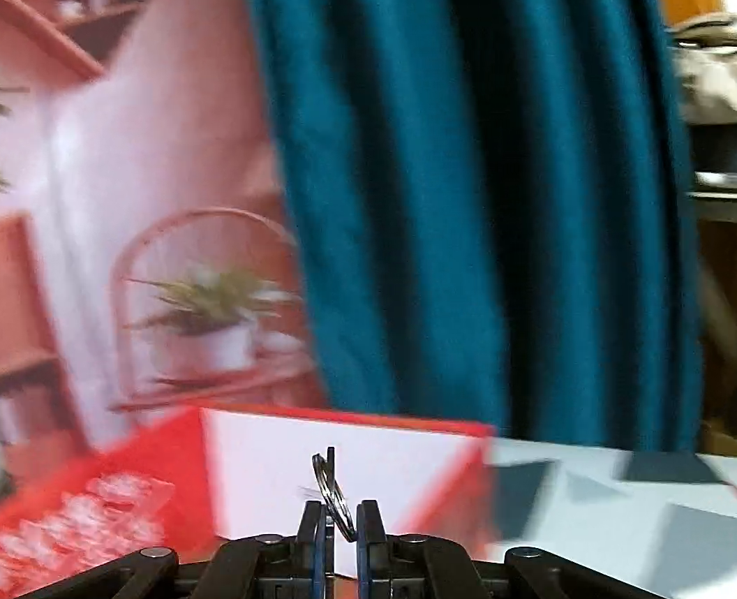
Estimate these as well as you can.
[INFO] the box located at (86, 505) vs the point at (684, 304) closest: The box located at (86, 505).
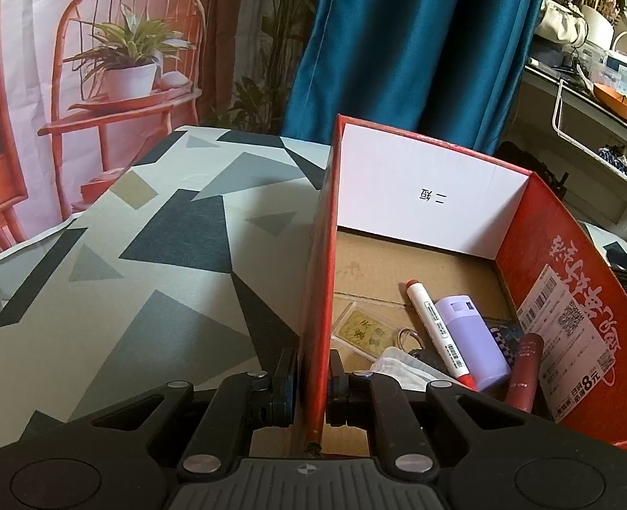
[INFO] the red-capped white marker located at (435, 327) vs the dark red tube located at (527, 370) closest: The dark red tube.
